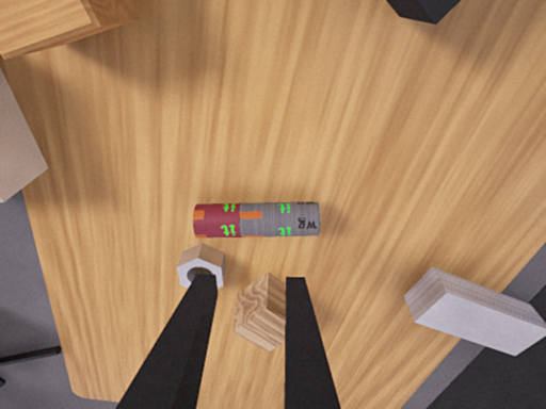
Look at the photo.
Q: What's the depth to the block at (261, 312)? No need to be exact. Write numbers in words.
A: seven inches
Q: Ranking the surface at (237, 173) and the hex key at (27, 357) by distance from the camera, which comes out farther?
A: the hex key at (27, 357)
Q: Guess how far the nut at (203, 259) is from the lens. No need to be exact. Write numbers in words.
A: seven inches
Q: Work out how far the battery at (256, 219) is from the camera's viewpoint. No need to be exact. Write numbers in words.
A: six inches
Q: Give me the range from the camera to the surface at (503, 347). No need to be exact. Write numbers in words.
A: eight inches
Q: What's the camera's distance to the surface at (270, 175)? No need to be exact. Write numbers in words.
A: seven inches
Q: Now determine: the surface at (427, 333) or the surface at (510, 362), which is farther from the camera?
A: the surface at (510, 362)
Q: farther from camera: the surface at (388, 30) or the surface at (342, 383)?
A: the surface at (342, 383)
